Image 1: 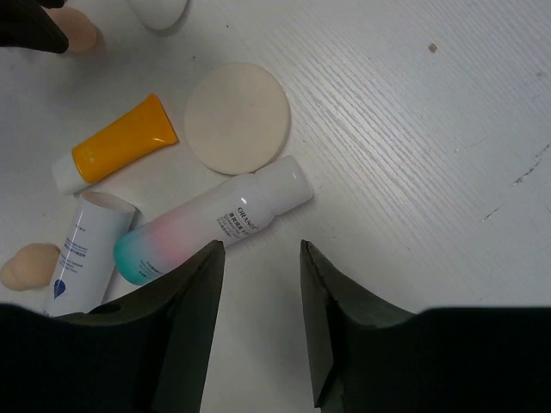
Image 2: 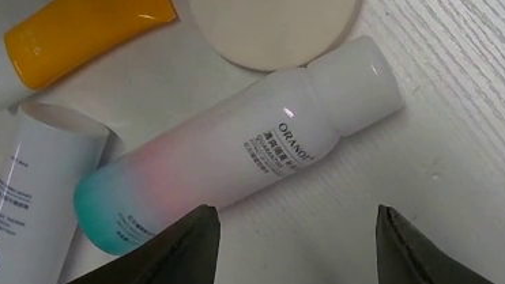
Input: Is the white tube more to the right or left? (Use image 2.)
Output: left
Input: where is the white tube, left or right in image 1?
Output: left
